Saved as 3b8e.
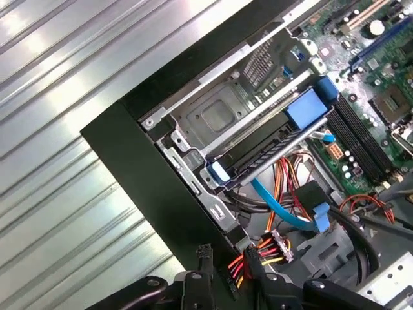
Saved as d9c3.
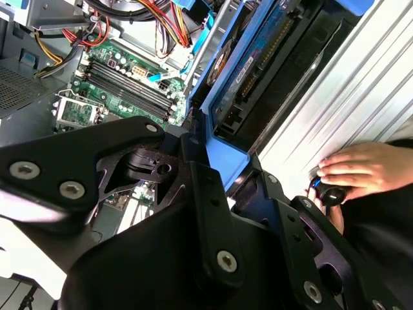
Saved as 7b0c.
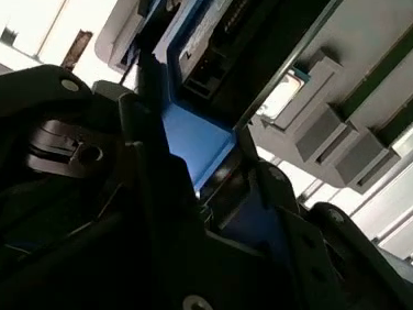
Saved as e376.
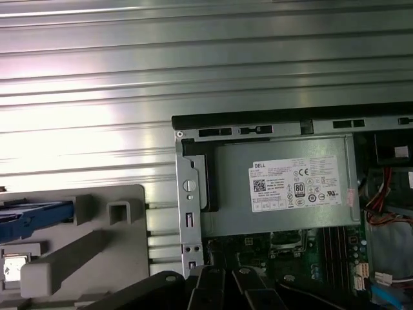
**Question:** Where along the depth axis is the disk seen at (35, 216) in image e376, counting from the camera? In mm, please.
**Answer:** 254

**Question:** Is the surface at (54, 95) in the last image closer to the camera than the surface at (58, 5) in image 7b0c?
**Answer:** no

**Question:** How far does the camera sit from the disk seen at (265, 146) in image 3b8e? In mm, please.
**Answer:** 199

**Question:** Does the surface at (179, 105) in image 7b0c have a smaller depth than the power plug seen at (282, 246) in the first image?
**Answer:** yes

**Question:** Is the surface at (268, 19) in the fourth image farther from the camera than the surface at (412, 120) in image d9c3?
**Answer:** no

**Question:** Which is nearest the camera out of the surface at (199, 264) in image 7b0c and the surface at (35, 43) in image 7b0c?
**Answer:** surface at (199, 264) in image 7b0c

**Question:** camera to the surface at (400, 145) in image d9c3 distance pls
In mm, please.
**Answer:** 486

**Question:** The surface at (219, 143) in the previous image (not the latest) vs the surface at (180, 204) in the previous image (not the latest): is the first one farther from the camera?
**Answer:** yes

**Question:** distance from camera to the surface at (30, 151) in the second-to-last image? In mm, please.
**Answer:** 98

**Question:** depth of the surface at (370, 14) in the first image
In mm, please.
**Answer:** 330

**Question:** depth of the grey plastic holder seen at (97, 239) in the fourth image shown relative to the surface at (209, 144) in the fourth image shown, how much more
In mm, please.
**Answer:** 133

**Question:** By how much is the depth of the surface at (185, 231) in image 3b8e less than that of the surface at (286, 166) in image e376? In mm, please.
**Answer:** 40

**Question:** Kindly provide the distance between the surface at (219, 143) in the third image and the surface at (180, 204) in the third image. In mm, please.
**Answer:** 43

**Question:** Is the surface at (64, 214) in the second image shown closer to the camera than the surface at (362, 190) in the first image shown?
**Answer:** yes

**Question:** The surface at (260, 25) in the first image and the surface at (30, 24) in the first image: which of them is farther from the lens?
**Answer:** surface at (30, 24) in the first image

